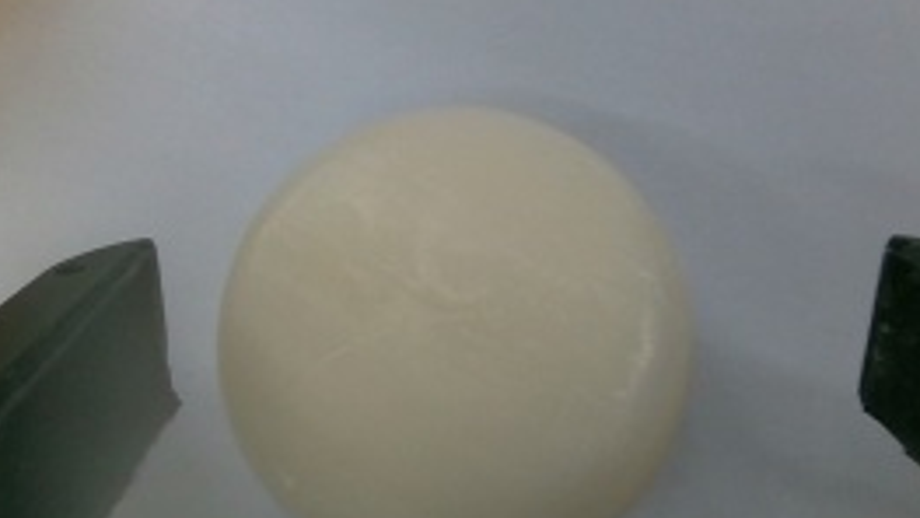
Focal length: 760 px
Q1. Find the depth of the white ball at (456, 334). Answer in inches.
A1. 3.9 in

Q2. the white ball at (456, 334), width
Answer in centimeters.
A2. 6.3 cm

